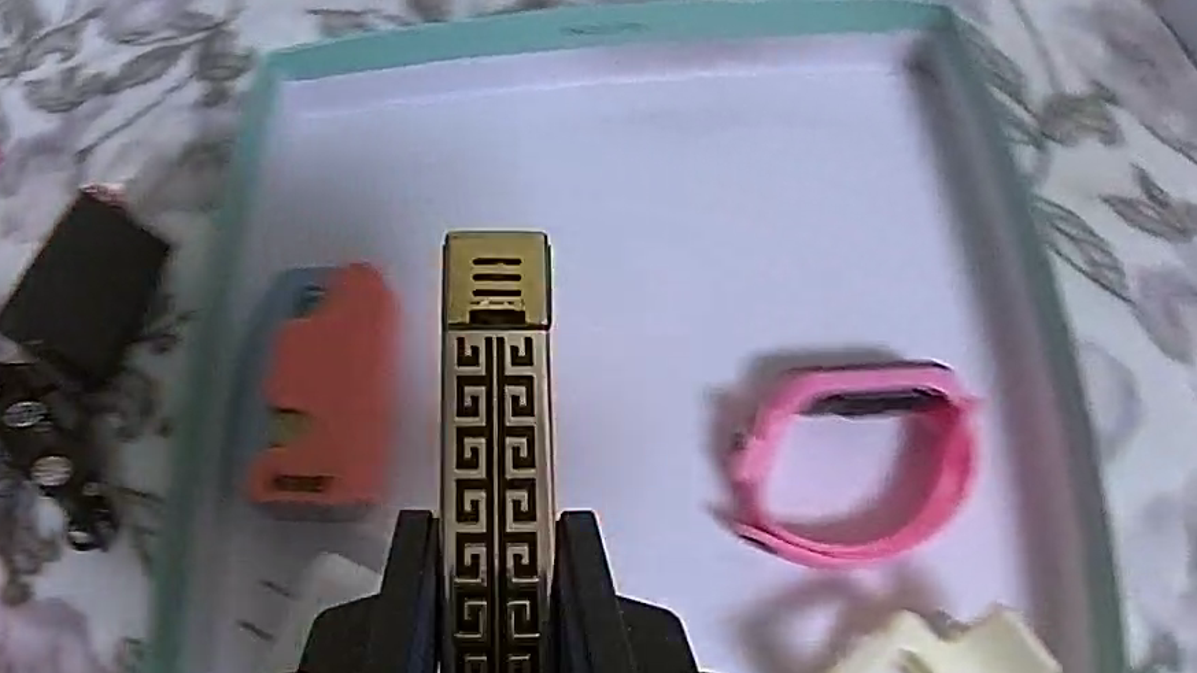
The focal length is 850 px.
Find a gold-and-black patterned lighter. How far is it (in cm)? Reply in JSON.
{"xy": [499, 514], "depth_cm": 11.0}
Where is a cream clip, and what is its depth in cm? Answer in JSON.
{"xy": [938, 672], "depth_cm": 15.2}
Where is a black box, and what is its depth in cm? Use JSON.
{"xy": [88, 281], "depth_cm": 23.9}
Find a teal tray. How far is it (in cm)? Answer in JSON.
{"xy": [595, 30], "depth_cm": 25.7}
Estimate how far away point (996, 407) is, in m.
0.199
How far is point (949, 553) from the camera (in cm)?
18.4
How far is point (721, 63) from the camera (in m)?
0.263
